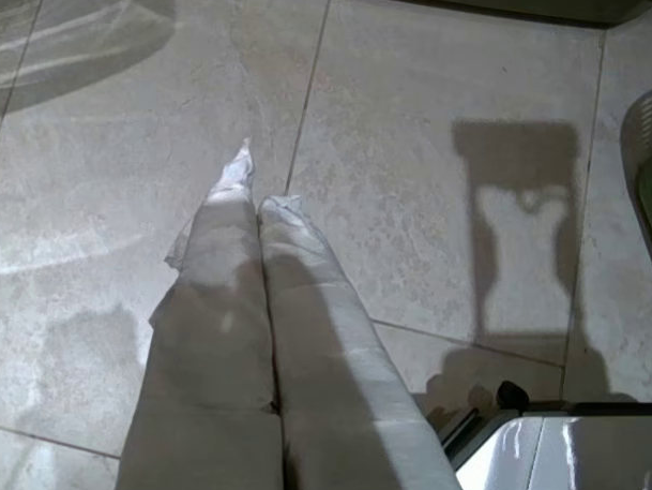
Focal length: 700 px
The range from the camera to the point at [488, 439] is 51.4 cm.
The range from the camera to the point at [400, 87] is 83.9 cm.
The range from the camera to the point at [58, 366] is 68.6 cm.
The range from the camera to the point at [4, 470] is 65.2 cm.
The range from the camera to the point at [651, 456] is 54.5 cm.
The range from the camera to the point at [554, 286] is 82.3 cm.
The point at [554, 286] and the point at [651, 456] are 29.8 cm apart.
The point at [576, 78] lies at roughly 88.8 cm from the camera.
